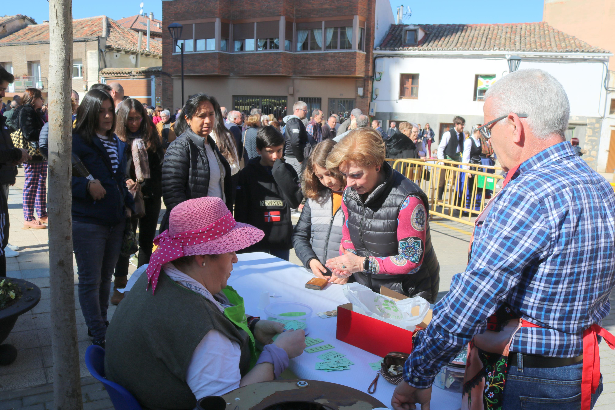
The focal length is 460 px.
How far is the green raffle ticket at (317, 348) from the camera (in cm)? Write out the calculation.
Edge pixels: (304, 351), (333, 345)
Physical size ≈ 13.1 cm
Size in the image = √((333 - 304)² + (351 - 345)²) = 30 px
Depth = focal length · physical size / size in the image = 460 · 13.1 / 30 = 200.9 cm
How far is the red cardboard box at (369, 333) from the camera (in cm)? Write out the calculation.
Edge pixels: (337, 318), (411, 351)
Physical size ≈ 36.0 cm
Size in the image = √((411 - 337)² + (351 - 318)²) = 81 px
Depth = focal length · physical size / size in the image = 460 · 36.0 / 81 = 204.4 cm
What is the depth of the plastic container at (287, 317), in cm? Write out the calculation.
Edge pixels: (264, 308), (306, 319)
Physical size ≈ 23.4 cm
Size in the image = √((306 - 264)² + (319 - 308)²) = 43 px
Depth = focal length · physical size / size in the image = 460 · 23.4 / 43 = 250.3 cm
